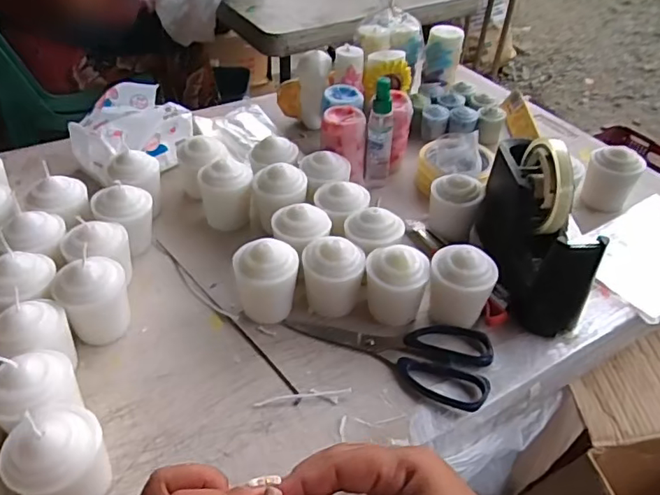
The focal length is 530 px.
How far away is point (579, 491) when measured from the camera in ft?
1.69

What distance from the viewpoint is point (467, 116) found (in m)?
0.72

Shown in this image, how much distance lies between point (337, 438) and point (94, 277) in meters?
0.23

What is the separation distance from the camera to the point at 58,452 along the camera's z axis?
32.1 cm

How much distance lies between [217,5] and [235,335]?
3.117 ft

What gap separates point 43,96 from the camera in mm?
1377

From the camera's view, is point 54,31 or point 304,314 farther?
point 54,31

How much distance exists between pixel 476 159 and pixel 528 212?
16.0cm

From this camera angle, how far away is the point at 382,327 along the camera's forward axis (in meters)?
0.49

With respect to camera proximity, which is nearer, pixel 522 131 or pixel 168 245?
pixel 168 245

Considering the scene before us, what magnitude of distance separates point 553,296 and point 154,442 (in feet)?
1.15

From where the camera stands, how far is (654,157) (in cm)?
164.8

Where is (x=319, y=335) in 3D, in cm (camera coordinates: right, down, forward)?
(-1.0, 8.0, 48.1)

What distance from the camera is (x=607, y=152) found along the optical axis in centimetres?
60.5

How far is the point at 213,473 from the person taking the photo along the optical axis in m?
0.26

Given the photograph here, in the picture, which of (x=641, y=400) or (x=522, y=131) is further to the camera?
(x=522, y=131)

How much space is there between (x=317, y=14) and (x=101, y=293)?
2.888ft

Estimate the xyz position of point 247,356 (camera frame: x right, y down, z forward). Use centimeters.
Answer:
(-7.2, 9.5, 46.1)

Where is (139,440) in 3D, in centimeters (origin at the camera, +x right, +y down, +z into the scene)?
(-14.4, 14.6, 40.0)

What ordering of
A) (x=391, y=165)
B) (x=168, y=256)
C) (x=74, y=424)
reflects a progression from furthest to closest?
1. (x=391, y=165)
2. (x=168, y=256)
3. (x=74, y=424)

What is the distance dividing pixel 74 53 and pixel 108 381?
1.19 metres

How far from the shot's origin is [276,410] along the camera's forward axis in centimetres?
42.1

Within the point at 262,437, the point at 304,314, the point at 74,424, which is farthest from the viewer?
the point at 304,314
